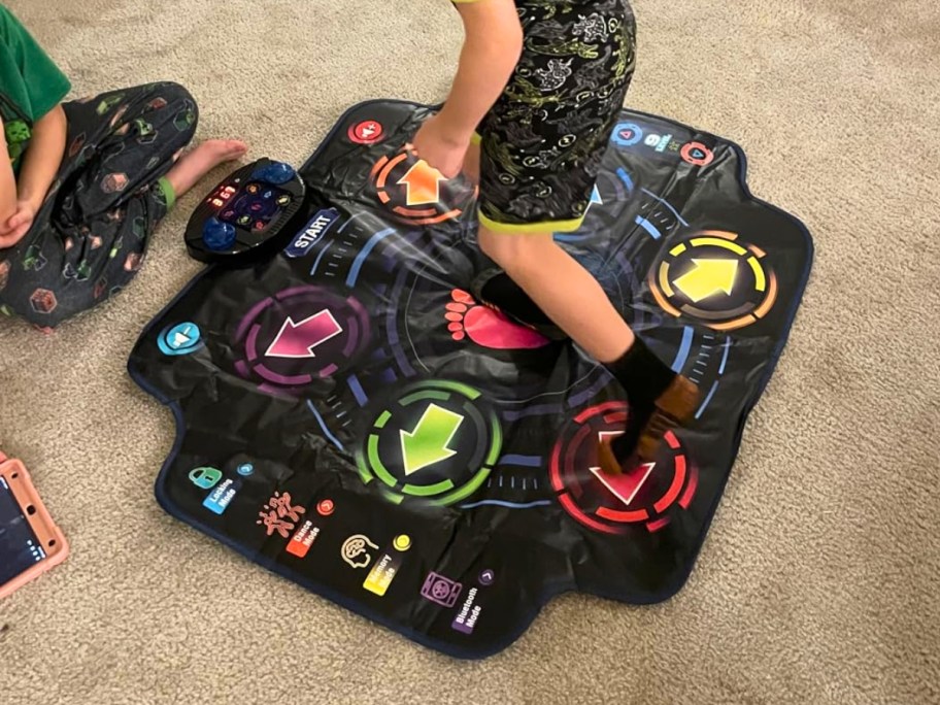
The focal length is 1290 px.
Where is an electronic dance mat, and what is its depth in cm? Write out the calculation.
Pixel: (469, 395)
Edge pixels: (160, 472), (799, 297)
Apparent size = √((799 − 160)² + (472 − 297)²) = 663 px
Real size ≈ 90.6 cm
Distance from the camera = focal length × real size / apparent size = 1290 × 90.6 / 663 = 176.3 cm
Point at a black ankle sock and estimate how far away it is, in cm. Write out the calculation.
Pixel: (638, 391)
Edge pixels: (625, 460), (645, 343)
Apparent size = √((645 − 625)² + (460 − 343)²) = 119 px
Real size ≈ 14.8 cm
Distance from the camera = focal length × real size / apparent size = 1290 × 14.8 / 119 = 160.4 cm
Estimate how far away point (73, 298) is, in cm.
185.4
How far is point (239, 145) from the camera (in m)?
2.084
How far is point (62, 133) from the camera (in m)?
1.918
